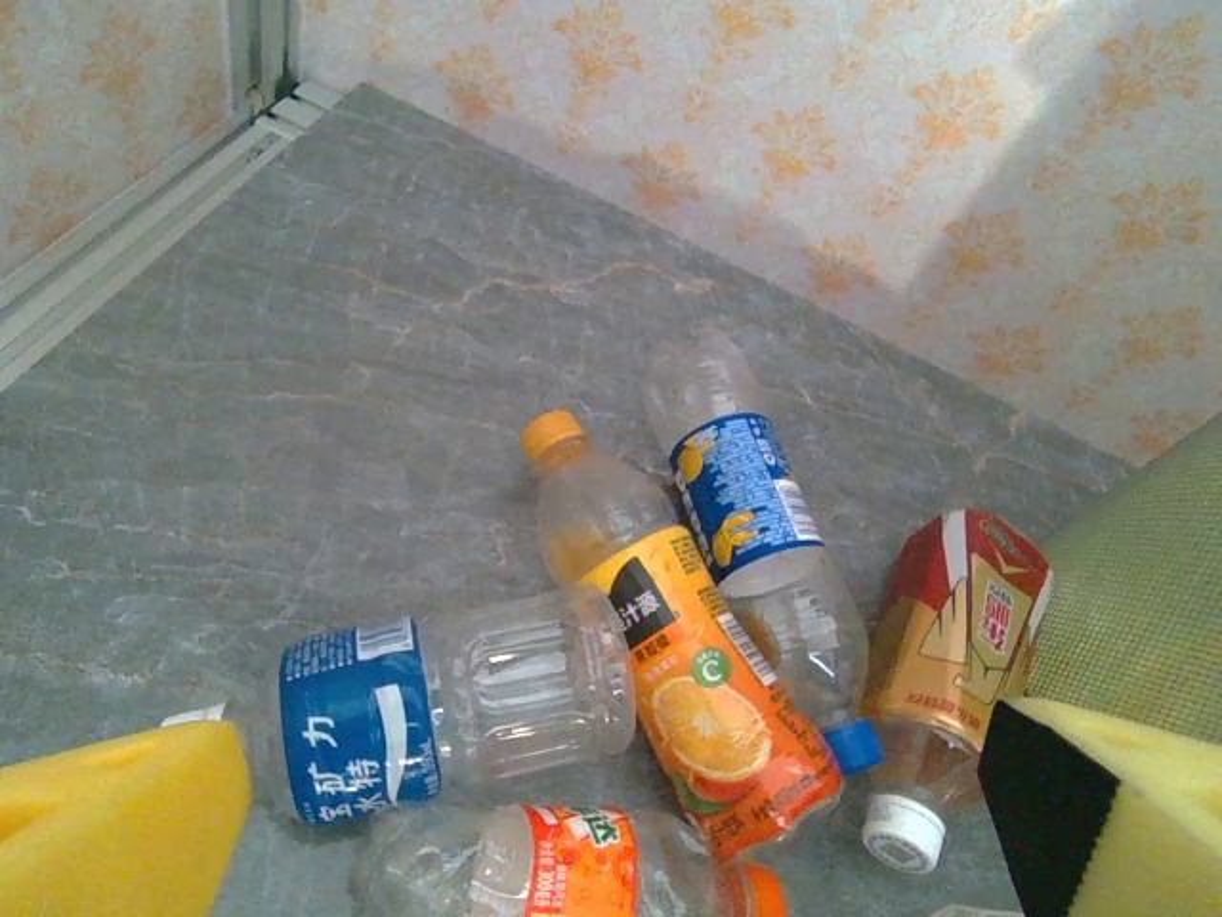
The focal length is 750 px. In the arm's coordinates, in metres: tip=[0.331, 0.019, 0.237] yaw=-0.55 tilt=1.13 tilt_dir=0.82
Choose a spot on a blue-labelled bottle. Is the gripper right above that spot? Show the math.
Blue-labelled bottle: pixel (411, 713)
Spot straight below the gripper: (402, 899)
Error right in the picture ~ -0.006 m
Error up in the picture ~ 0.052 m
Picture right, in the arm's axes = (cos(yaw), sin(yaw)) = (cos(-0.55), sin(-0.55)) = (0.853, -0.523)
Picture up, in the arm's axes = (-sin(yaw), cos(yaw)) = (0.523, 0.853)
Move = error right * picture right + error up * picture up = -0.006 * (0.853, -0.523) + 0.052 * (0.523, 0.853) = (0.022, 0.047) m
New position = tip + move = (0.331, 0.019) + (0.022, 0.047) = (0.353, 0.066) m
Distance to move = sqrt(0.022**2 + 0.047**2) = 0.052 m
Lined up (within 0.02 m)? 0.052 >= 0.02, so no
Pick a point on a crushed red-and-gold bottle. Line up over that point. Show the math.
Crushed red-and-gold bottle: pixel (965, 640)
Spot straight below the gripper: (402, 899)
Error right in the picture ~ 0.236 m
Error up in the picture ~ 0.111 m
Picture right, in the arm's axes = (cos(yaw), sin(yaw)) = (cos(-0.55), sin(-0.55)) = (0.853, -0.523)
Picture up, in the arm's axes = (-sin(yaw), cos(yaw)) = (0.523, 0.853)
Move = error right * picture right + error up * picture up = 0.236 * (0.853, -0.523) + 0.111 * (0.523, 0.853) = (0.259, -0.029) m
New position = tip + move = (0.331, 0.019) + (0.259, -0.029) = (0.590, -0.010) m
Distance to move = sqrt(0.259**2 + (-0.029)**2) = 0.261 m
Already lined up (within 0.02 m)? 0.261 >= 0.02, so no
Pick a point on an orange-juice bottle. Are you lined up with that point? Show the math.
Orange-juice bottle: pixel (697, 690)
Spot straight below the gripper: (402, 899)
Error right in the picture ~ 0.103 m
Error up in the picture ~ 0.076 m
Picture right, in the arm's axes = (cos(yaw), sin(yaw)) = (cos(-0.55), sin(-0.55)) = (0.853, -0.523)
Picture up, in the arm's axes = (-sin(yaw), cos(yaw)) = (0.523, 0.853)
Move = error right * picture right + error up * picture up = 0.103 * (0.853, -0.523) + 0.076 * (0.523, 0.853) = (0.128, 0.011) m
New position = tip + move = (0.331, 0.019) + (0.128, 0.011) = (0.459, 0.030) m
Distance to move = sqrt(0.128**2 + 0.011**2) = 0.128 m
Lined up (within 0.02 m)? 0.128 >= 0.02, so no
